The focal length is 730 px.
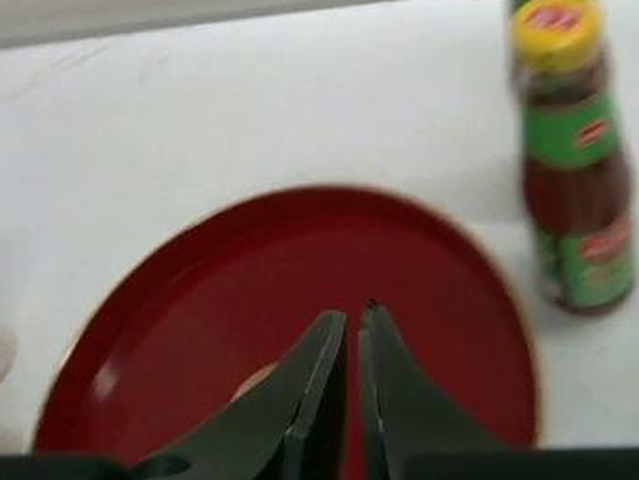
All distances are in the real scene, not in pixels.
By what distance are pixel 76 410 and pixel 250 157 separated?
214 mm

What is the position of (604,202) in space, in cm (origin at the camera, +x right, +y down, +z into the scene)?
(12.5, -1.7, 31.0)

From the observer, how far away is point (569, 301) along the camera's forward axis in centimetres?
37.5

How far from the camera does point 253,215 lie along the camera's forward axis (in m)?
0.496

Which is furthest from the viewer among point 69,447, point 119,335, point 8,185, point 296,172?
point 8,185

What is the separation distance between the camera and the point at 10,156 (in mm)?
667

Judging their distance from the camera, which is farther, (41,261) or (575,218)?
(41,261)

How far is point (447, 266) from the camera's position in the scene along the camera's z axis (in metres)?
0.433

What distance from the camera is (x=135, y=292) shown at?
49.5 centimetres

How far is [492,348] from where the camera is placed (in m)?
0.394

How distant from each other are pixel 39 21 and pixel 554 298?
0.645 metres

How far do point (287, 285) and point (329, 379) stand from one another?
36.1 cm

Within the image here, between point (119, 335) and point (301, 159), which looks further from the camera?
point (301, 159)

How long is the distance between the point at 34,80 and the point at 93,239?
0.814ft

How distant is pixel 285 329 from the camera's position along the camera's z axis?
45.2cm

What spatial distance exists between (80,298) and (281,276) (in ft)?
0.519

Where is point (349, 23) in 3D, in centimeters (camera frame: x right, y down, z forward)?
(2.6, -18.1, 60.4)

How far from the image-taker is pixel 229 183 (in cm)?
54.6

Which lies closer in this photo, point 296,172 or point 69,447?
point 69,447

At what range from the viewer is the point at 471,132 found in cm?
49.1

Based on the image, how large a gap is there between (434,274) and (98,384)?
227 mm

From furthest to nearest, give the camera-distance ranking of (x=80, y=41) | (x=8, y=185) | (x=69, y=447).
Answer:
(x=80, y=41) > (x=8, y=185) > (x=69, y=447)

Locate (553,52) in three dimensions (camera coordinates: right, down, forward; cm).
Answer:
(8.3, -6.7, 25.2)
